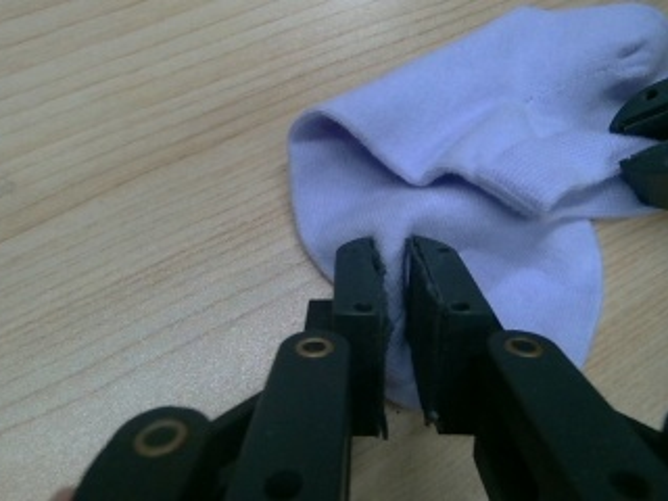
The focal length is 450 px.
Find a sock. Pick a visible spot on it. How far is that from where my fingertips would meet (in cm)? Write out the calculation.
Where the fingertips would meet: pixel (383, 280), depth ≈ 11.4 cm
Sock: pixel (462, 153), depth ≈ 10.0 cm
Ahead = object depth - fingertip depth = 10.0 - 11.4 = -1.4 cm
Right of the fingertips ≈ 1.6 cm
Down from the fingertips ≈ -2.9 cm
Distance = √(ahead² + right² + down²) = √((-1.4)² + 1.6² + (-2.9)²) = 3.6 cm
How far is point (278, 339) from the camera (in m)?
0.11
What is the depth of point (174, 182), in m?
0.12
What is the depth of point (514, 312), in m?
0.10
